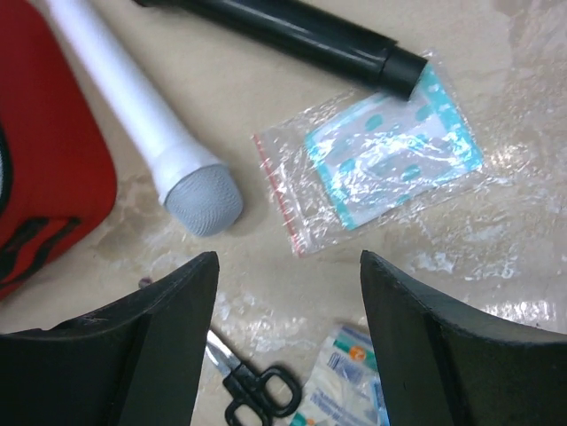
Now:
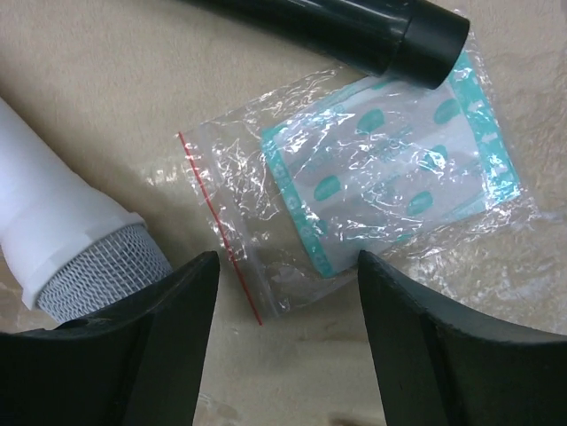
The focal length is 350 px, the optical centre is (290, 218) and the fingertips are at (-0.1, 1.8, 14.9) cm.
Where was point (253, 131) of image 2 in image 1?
[299, 133]
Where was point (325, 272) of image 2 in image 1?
[348, 225]
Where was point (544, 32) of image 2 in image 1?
[496, 56]
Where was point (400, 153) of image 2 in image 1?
[394, 141]
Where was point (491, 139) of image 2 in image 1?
[456, 128]
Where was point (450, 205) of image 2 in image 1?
[430, 174]
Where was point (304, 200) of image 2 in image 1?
[332, 175]
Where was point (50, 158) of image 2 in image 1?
[180, 127]
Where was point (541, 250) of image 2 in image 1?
[496, 206]
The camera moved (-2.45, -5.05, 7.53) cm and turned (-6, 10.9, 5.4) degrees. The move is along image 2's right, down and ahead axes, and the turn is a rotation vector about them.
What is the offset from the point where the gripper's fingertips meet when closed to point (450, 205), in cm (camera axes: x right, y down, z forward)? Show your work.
In image 1: (430, 174)
Lens distortion: small
Corrected for the turn = (430, 174) rotated by (6, -10.9, -5.4) degrees = (353, 130)
Parallax in x = 353 - 450 = -97 px
Pixels from centre = 353 - 290 = 63 px
Depth = (focal length * move right - pixels from centre * move ahead) / parallax = (350 * (-2.45) - 63 * 7.53) / (-97) = (-857.5 - 474.39) / (-97) = -1331.89 / (-97) = 13.7 cm
Right of the camera = (x - centre x) * depth / focal length = (450 - 290) * 13.7 / 350 = 6.3 cm
Down from the camera = (y - centre y) * depth / focal length = (205 - 218) * 13.7 / 350 = -0.5 cm
From the fingertips = (right, down, depth) - fingertips = (6.3, -0.5, 13.7) - (-0.1, 1.8, 14.9) = (6.4, -2.3, -1.2) cm
Is that point where the fingertips would close? no
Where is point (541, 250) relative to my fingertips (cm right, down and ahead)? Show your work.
In image 1: (496, 206)
Lens distortion: small
Corrected for the turn = (496, 206) rotated by (6, -10.9, -5.4) degrees = (413, 157)
Parallax in x = 413 - 541 = -128 px
Pixels from centre = 413 - 290 = 123 px
Depth = (focal length * move right - pixels from centre * move ahead) / parallax = (350 * (-2.45) - 123 * 7.53) / (-128) = (-857.5 - 926.19) / (-128) = -1783.69 / (-128) = 13.9 cm
Right of the camera = (x - centre x) * depth / focal length = (541 - 290) * 13.9 / 350 = 10.0 cm
Down from the camera = (y - centre y) * depth / focal length = (250 - 218) * 13.9 / 350 = 1.3 cm
From the fingertips = (right, down, depth) - fingertips = (10.0, 1.3, 13.9) - (-0.1, 1.8, 14.9) = (10.1, -0.5, -1.0) cm
Is that point where the fingertips would close? no
